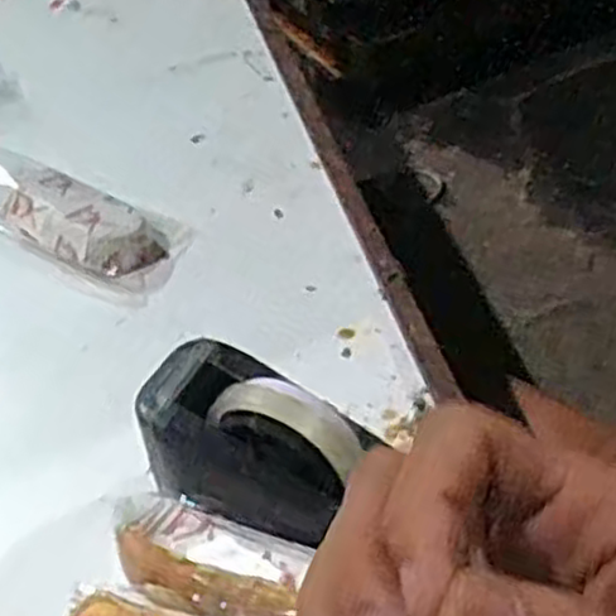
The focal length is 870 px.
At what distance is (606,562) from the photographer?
0.19 metres

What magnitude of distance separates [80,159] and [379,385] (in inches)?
16.37

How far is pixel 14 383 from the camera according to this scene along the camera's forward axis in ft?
2.15

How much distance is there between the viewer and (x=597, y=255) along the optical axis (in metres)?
1.05

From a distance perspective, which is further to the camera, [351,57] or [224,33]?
[351,57]

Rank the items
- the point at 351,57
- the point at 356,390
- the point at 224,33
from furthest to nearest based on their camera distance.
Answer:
1. the point at 351,57
2. the point at 224,33
3. the point at 356,390

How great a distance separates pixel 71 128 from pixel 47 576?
1.603 feet

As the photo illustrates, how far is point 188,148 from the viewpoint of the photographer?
2.720ft

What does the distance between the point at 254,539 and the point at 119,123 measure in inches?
20.96

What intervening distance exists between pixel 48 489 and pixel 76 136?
1.339 feet

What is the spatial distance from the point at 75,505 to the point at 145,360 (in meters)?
0.12

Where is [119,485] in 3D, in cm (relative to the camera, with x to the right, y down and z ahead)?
(-12.3, 11.6, 58.1)

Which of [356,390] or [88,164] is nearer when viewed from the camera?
[356,390]

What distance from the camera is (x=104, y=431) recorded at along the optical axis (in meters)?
0.62

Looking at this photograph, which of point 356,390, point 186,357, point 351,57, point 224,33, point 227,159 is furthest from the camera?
point 351,57

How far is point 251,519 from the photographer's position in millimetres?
475

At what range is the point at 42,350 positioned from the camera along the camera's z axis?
67.2 centimetres

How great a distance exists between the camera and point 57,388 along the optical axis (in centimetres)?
64.9

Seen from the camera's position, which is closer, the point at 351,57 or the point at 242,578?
the point at 242,578

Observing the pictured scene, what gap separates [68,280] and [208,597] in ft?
1.07

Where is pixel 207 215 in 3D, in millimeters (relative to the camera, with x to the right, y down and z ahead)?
(-86, -80, 756)

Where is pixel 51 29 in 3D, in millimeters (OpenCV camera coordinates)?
(-304, -331, 1044)

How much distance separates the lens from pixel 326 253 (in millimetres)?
707
